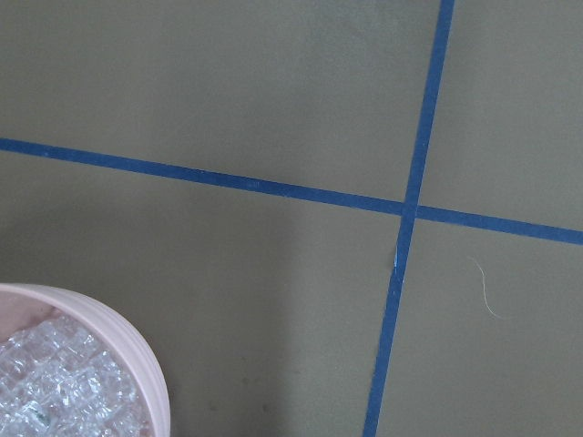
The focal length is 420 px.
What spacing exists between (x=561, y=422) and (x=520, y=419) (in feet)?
0.10

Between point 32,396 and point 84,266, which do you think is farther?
point 84,266

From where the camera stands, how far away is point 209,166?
1.081 ft

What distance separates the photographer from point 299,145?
0.33 metres

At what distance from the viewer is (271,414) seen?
13.12 inches

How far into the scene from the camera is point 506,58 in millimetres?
314

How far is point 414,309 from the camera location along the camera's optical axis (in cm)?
32.4

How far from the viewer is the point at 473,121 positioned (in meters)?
0.32

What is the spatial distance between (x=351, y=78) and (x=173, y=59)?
0.14m

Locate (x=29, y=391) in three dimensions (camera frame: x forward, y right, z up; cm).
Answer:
(28.6, -18.0, -11.9)

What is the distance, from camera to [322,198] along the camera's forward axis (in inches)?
12.81

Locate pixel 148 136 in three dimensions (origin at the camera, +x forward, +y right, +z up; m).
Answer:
(0.332, -0.113, 0.064)

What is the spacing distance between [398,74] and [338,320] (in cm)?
19.5

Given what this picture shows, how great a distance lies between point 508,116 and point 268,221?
19.8cm

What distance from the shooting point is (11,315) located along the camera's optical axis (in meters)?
0.32

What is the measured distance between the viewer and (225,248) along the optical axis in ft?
1.09

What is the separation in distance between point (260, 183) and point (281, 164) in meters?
0.02

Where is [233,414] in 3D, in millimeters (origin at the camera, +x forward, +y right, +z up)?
(335, -47, -157)

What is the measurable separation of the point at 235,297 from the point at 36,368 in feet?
0.48

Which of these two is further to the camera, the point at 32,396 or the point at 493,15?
the point at 493,15
